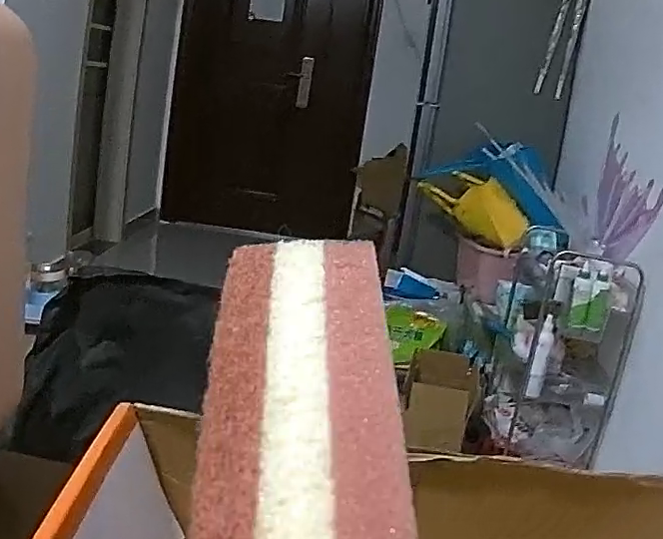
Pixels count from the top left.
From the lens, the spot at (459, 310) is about 2.56 m away.
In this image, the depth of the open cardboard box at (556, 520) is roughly 0.31 m.
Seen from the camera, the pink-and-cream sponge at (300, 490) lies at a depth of 0.10 m.
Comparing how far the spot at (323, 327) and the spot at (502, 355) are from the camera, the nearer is the spot at (323, 327).
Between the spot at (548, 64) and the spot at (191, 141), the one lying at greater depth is the spot at (191, 141).
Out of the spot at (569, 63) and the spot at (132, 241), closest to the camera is the spot at (569, 63).
